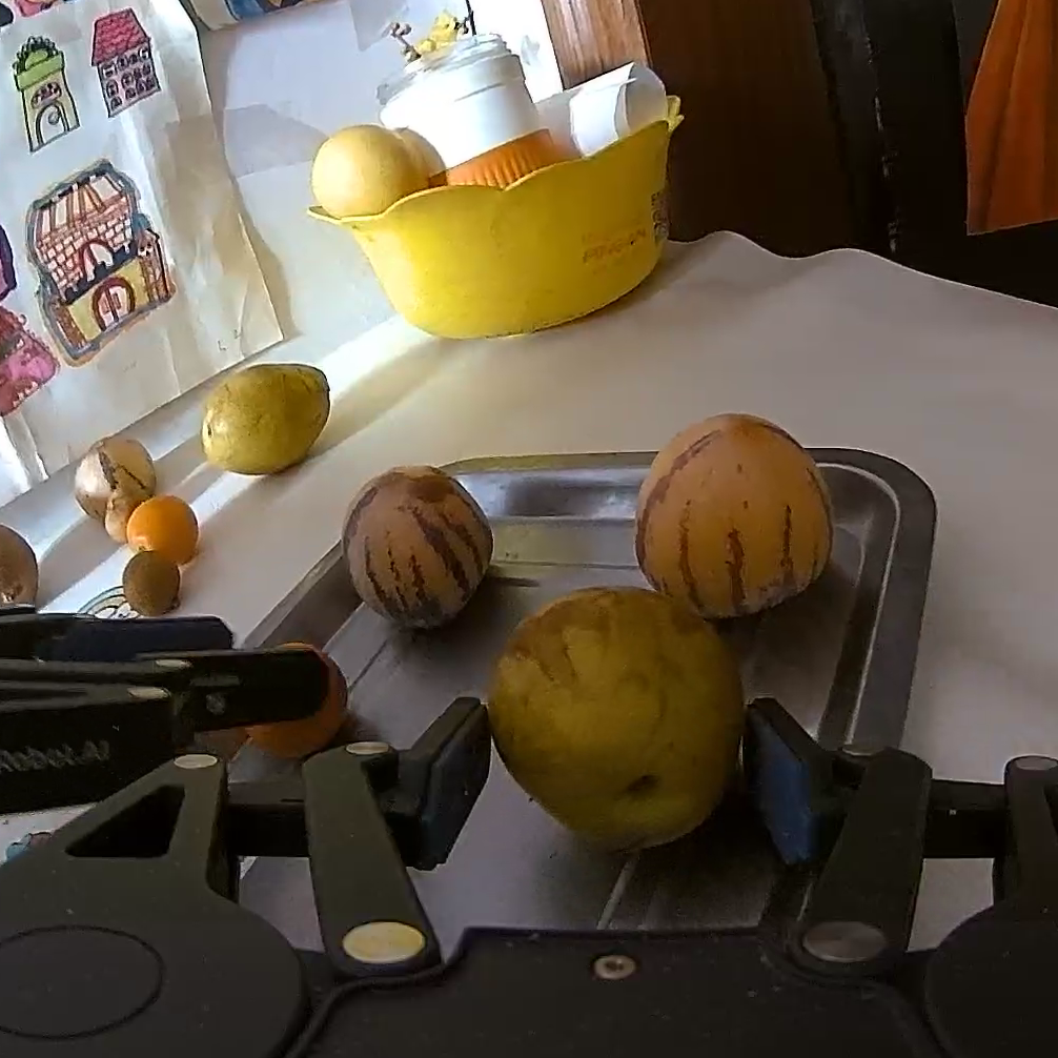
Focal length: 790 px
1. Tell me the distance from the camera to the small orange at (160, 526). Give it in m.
The camera is 0.301 m from the small orange at (160, 526).
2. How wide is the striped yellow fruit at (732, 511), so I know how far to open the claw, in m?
About 0.048 m across.
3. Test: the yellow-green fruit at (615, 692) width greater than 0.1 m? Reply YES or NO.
NO
